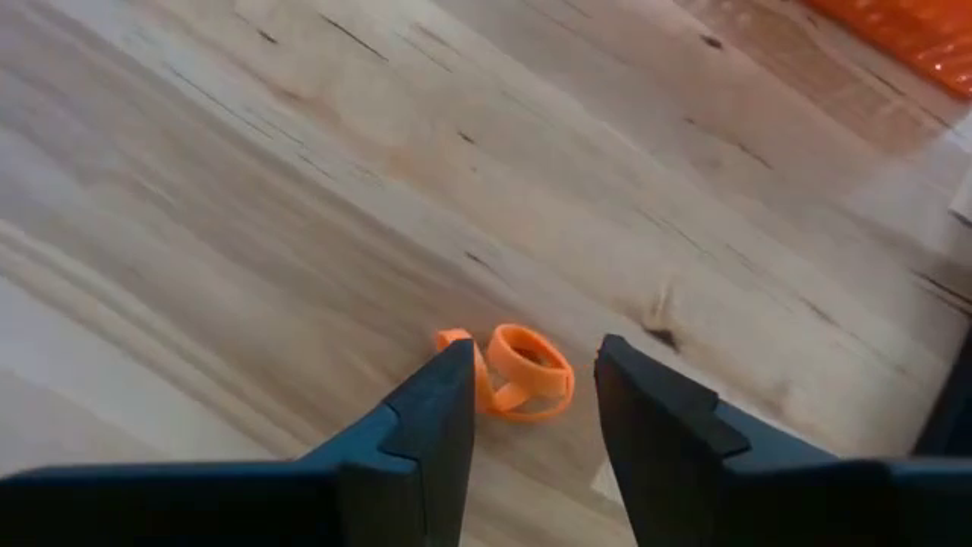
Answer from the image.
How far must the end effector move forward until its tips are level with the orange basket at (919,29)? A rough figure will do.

about 6 centimetres

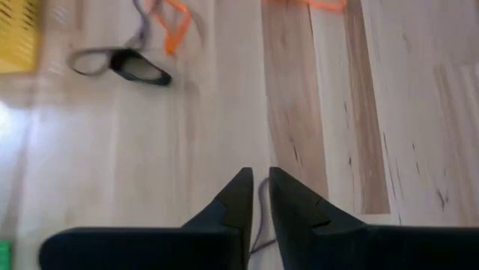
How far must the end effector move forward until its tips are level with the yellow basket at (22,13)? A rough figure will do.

about 15 centimetres

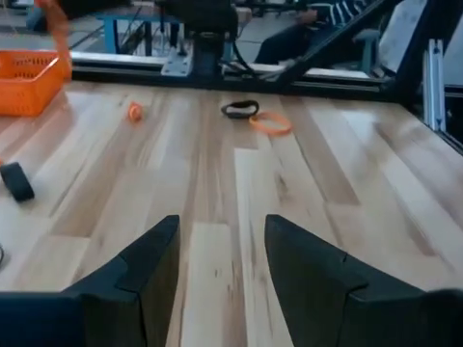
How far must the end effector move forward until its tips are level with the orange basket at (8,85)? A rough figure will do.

about 34 centimetres

